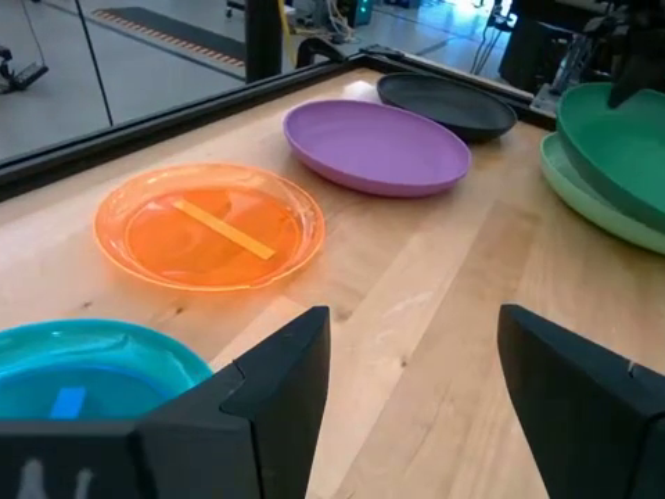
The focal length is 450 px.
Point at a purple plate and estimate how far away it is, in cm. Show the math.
Position in the image: (369, 144)
Edges: (284, 128), (468, 170)
Apparent size = sqrt((468 - 284)**2 + (170 - 128)**2) = 189 px
Actual size ~ 18.9 cm
Distance from the camera = focal length * actual size / apparent size = 450 * 18.9 / 189 = 45.0 cm
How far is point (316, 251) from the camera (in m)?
0.335
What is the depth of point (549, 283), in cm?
36.1
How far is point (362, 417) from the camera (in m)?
0.236
